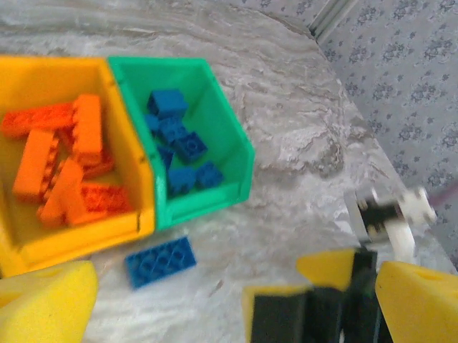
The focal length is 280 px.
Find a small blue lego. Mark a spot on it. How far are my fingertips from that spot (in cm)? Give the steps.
Where the fingertips would meet: at (236, 277), depth ~ 9.3 cm
Small blue lego: at (154, 264), depth ~ 27.3 cm
Forward = object depth - fingertip depth = 27.3 - 9.3 = 18.0 cm
Right of the fingertips ~ -7.7 cm
Down from the fingertips ~ 5.5 cm
Distance = sqrt(forward**2 + right**2 + down**2) = sqrt(18.0**2 + (-7.7)**2 + 5.5**2) = 20.3 cm
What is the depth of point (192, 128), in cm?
39.1
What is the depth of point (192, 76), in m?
0.35
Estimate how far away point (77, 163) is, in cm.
26.8
